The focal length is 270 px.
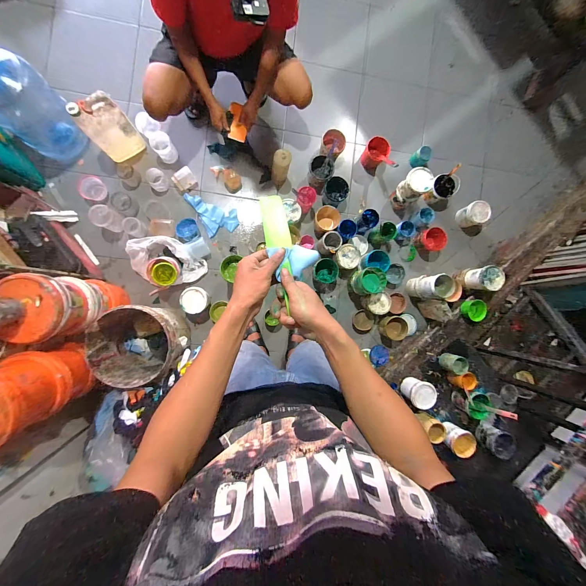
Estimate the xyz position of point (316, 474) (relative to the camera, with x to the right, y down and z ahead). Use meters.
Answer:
(0.020, 0.157, 0.229)

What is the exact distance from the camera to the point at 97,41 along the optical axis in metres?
1.619

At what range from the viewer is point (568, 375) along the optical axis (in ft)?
3.324

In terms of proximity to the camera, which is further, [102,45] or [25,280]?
[102,45]

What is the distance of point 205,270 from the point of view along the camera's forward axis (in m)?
1.396

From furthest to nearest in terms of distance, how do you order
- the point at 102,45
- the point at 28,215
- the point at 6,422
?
the point at 102,45
the point at 28,215
the point at 6,422

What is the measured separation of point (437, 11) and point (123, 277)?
7.560ft

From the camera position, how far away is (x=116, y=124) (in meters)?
1.141

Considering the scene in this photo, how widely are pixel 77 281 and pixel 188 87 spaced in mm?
906

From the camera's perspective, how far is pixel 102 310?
108.8cm

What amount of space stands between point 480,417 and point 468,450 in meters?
0.185

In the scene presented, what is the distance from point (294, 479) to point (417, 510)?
100 millimetres

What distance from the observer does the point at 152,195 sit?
53.10 inches

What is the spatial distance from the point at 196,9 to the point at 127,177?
74.0 centimetres

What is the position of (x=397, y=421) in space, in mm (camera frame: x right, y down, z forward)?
(156, 193, 399)

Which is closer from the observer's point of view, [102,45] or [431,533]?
[431,533]

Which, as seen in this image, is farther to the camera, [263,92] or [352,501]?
[263,92]

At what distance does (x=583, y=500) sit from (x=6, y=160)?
2504 millimetres

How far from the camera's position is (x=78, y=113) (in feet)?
3.444

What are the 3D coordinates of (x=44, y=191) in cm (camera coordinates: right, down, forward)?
(-125.7, -51.3, 134.5)

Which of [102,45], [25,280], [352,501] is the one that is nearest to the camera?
[352,501]

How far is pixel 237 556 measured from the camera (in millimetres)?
175

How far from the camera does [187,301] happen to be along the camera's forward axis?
1263mm
